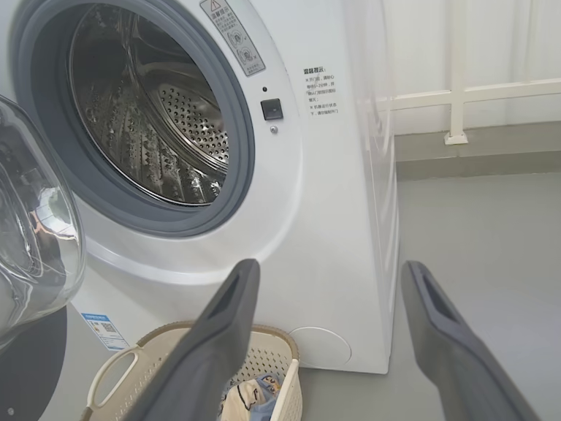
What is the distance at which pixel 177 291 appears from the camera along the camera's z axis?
0.575 m

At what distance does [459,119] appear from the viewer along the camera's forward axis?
3.360 ft

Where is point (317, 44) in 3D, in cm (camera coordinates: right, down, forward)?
(3.3, -14.8, 31.6)

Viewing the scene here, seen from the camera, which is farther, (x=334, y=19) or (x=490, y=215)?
(x=490, y=215)

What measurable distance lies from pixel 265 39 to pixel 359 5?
0.309 feet

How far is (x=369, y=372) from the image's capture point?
0.570 meters

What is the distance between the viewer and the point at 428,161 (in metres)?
1.030

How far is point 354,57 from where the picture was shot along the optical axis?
1.058 feet

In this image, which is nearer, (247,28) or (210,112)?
(247,28)

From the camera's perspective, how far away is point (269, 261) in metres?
0.481

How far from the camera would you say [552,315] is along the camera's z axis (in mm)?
569

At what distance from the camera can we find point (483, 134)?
108.4 cm

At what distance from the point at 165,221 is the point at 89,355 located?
1.412ft

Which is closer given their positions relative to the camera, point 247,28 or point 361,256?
point 247,28

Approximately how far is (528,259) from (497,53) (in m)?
0.603

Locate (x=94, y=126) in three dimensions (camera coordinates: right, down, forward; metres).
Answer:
(-0.278, -0.126, 0.568)

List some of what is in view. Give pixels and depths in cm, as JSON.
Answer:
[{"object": "basket", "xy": [123, 387], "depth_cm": 54.4}]

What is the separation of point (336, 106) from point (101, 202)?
1.217 feet
